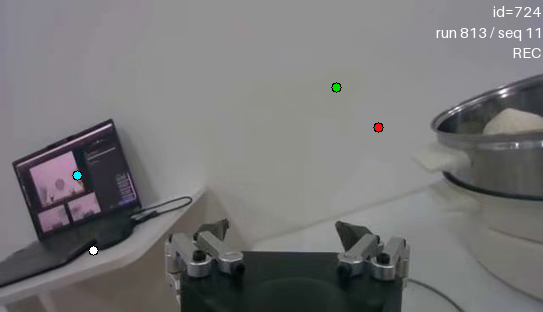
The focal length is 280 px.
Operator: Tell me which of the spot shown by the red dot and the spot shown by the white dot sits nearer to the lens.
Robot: spot shown by the white dot
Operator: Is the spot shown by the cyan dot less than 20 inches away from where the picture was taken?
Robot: no
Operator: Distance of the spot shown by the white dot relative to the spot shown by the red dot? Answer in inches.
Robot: 26.9
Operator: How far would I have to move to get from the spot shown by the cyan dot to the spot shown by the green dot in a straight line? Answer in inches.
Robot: 29.1
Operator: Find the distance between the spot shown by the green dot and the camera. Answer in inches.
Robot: 27.0
